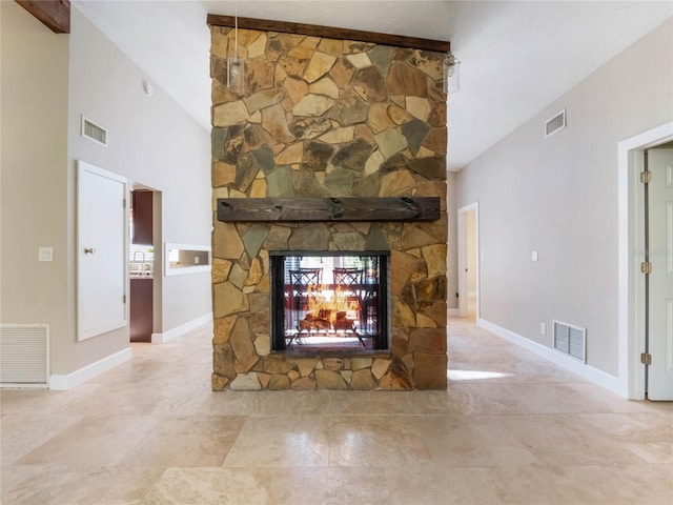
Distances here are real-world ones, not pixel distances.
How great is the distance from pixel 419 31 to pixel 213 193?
2.08 metres

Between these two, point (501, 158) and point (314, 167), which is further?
point (501, 158)

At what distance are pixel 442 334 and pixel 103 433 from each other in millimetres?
2456

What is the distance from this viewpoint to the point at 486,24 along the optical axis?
2.77 meters

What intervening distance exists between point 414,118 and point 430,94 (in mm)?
242

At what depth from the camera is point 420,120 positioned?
3.09 metres

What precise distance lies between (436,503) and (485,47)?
10.4ft

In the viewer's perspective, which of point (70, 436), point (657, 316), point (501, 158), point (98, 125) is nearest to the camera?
point (70, 436)

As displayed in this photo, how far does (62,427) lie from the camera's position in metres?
2.40

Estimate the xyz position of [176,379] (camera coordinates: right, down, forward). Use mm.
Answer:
(-1434, 1133, 3365)

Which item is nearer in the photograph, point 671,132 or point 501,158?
point 671,132

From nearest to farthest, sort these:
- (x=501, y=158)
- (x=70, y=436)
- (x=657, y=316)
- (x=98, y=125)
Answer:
1. (x=70, y=436)
2. (x=657, y=316)
3. (x=98, y=125)
4. (x=501, y=158)

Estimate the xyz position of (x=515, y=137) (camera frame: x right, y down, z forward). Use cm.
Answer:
(226, -145, 475)

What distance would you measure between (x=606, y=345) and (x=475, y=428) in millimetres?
1640

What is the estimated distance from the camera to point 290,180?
3.07m

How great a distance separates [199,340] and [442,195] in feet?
11.8

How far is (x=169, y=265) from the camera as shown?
16.4 feet

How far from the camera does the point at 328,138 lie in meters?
3.08

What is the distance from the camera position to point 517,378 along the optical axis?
3.39m

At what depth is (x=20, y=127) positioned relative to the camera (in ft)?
10.4

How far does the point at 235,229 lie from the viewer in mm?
3061

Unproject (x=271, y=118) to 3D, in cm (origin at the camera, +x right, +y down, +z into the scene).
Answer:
(-53, -110, 309)
